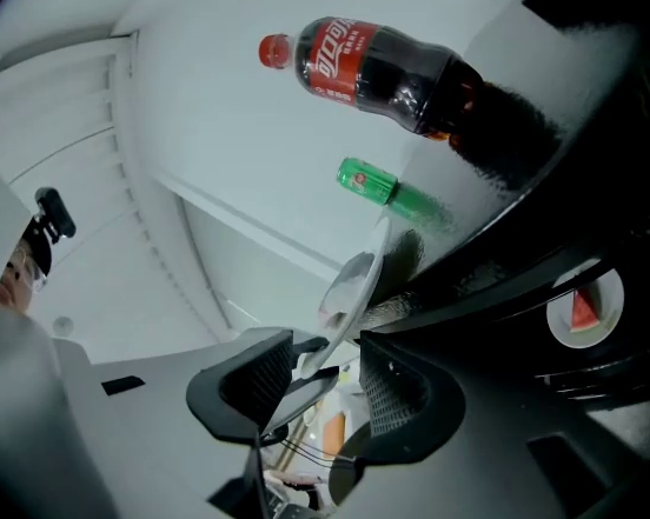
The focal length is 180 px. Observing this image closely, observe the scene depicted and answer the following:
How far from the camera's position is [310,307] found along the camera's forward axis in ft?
4.501

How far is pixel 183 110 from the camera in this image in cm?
48.7

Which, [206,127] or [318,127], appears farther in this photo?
[206,127]

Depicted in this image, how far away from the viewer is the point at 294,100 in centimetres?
36.0

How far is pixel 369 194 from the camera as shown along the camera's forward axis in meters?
0.318

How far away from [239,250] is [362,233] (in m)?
1.068

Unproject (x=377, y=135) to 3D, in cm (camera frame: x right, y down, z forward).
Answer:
(12.3, -28.6, 35.1)

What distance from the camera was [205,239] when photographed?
4.849 ft

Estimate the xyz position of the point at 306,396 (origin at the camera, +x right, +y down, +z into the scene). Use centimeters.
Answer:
(-1.3, 10.2, 11.6)

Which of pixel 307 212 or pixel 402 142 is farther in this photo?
pixel 307 212

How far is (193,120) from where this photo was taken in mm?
507

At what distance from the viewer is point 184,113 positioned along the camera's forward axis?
0.496 m

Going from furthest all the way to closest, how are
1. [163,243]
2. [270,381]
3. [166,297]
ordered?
[166,297] → [163,243] → [270,381]

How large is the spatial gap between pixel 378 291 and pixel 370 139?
15.79 inches

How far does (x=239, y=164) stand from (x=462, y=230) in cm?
71.6

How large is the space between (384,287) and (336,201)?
0.452 metres

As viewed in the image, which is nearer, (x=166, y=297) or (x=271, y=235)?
(x=271, y=235)

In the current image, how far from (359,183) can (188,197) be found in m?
1.000

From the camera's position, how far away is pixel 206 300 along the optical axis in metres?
2.468

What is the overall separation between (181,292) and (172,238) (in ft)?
3.678

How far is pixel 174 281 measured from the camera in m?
1.976

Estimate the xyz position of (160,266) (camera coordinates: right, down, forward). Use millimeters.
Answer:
(-1955, 113, 1676)

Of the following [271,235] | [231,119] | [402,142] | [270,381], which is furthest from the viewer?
[271,235]
